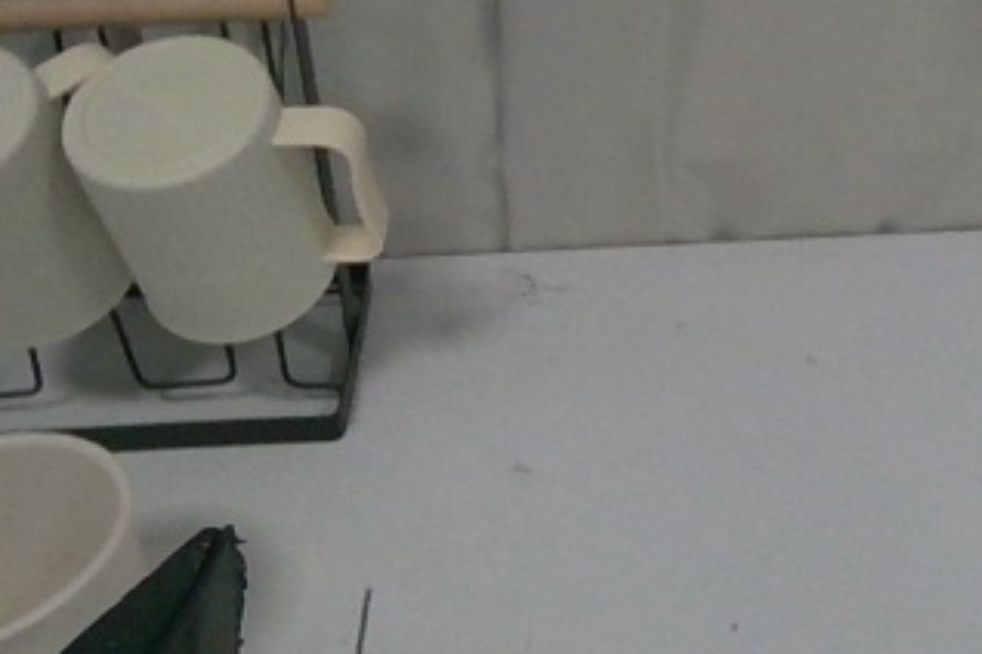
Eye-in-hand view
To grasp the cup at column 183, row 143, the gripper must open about 0.093 metres.
